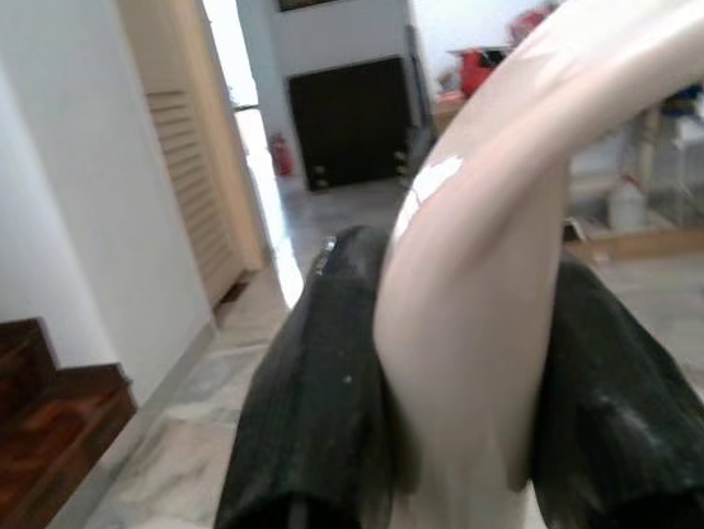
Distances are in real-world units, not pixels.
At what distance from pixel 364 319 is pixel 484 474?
0.026 m

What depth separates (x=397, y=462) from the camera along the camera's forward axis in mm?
64

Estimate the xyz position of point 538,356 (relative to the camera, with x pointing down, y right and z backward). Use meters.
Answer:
(0.011, 0.022, -0.060)

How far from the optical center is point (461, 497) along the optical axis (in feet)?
0.227

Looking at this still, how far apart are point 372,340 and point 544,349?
21 mm

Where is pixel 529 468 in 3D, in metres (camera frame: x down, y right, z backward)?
(0.027, 0.024, -0.068)

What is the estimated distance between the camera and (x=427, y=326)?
0.056 m

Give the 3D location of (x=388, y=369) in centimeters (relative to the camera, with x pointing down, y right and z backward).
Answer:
(1.2, 0.4, -6.0)

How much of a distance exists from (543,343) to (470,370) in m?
0.010

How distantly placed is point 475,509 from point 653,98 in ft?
0.191

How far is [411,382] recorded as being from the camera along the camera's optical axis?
5.9 cm

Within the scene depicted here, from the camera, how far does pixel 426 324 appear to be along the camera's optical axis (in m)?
0.056

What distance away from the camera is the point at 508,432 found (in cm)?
6.3

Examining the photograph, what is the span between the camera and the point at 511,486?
0.070 metres

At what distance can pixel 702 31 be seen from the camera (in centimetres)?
5.5

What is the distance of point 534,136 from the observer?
62mm
